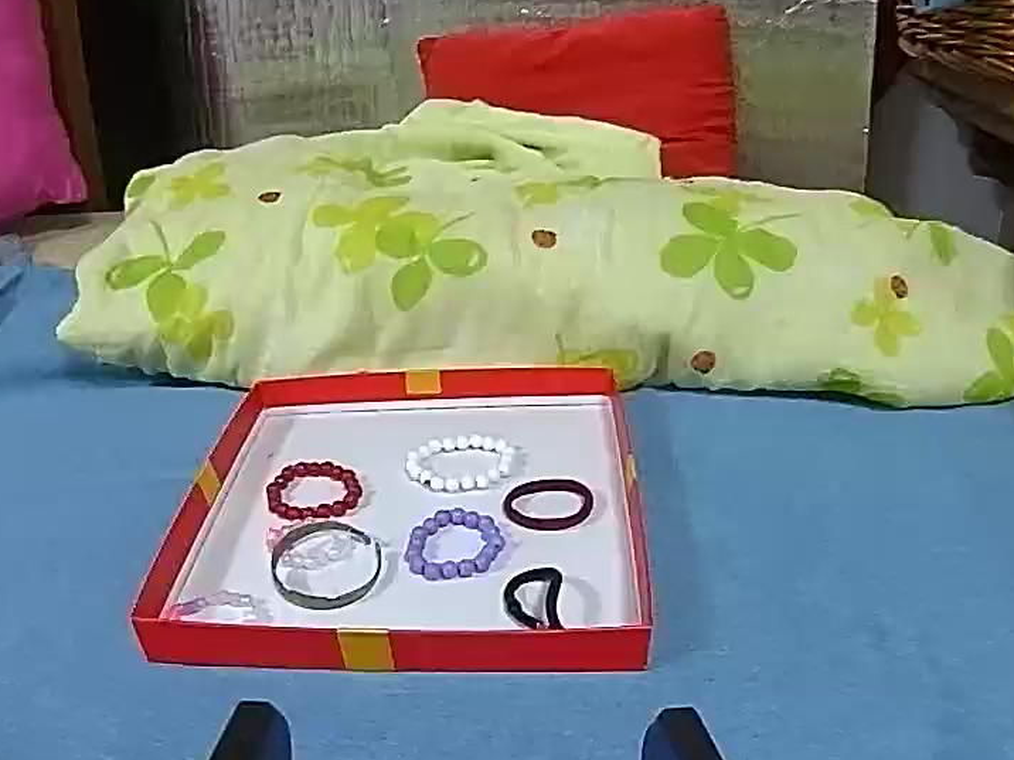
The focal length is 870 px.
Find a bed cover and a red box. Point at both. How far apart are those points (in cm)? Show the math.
Bed cover: pixel (958, 636), depth ≈ 41.5 cm
Red box: pixel (550, 394), depth ≈ 62.3 cm
Difference across the image ≈ 25.5 cm
Depth difference = 62.3 - 41.5 = 20.8 cm
Total distance = sqrt(difference across the image^2 + depth difference^2) = sqrt(25.5^2 + 20.8^2) = 32.9 cm
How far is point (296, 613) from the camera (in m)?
0.462
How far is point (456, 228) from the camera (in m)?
0.634
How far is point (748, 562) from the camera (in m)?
0.478
